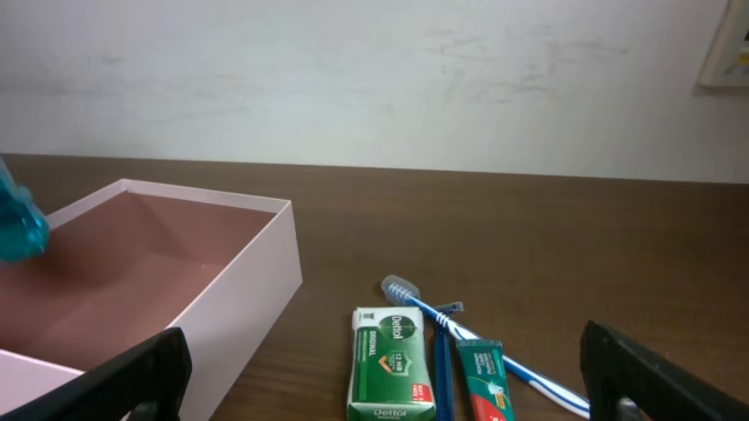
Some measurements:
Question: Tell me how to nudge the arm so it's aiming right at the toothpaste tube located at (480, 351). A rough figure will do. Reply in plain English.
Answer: The horizontal and vertical correction to target the toothpaste tube located at (480, 351) is 80mm right and 141mm down.

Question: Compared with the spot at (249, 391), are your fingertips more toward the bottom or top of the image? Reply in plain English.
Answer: The fingertips are nearer the top of the image than the spot at (249, 391).

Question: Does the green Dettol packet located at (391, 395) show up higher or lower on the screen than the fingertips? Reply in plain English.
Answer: The green Dettol packet located at (391, 395) is lower in the photo.

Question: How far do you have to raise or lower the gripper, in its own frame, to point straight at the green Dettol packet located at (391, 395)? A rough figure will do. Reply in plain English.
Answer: The tool-frame vertical offset from the gripper line to the green Dettol packet located at (391, 395) comes out to 133mm down.

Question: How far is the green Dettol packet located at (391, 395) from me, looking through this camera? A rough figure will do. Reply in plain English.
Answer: Seen from the camera, the green Dettol packet located at (391, 395) lies at a depth of 237mm.

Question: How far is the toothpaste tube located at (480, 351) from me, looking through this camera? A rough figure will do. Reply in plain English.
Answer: The toothpaste tube located at (480, 351) lies at roughly 280mm from the camera.

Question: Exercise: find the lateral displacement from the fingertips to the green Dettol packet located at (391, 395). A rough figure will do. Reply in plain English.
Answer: The side-to-side move that centers the gripper on the green Dettol packet located at (391, 395) is 12mm right.

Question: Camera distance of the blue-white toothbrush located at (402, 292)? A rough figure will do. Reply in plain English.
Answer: The blue-white toothbrush located at (402, 292) has a depth from the camera of 333mm.

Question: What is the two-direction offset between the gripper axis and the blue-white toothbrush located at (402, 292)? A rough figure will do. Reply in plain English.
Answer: In the gripper's own frame, pointing the fingers straight at the blue-white toothbrush located at (402, 292) calls for a shift of 26mm right and 134mm down.

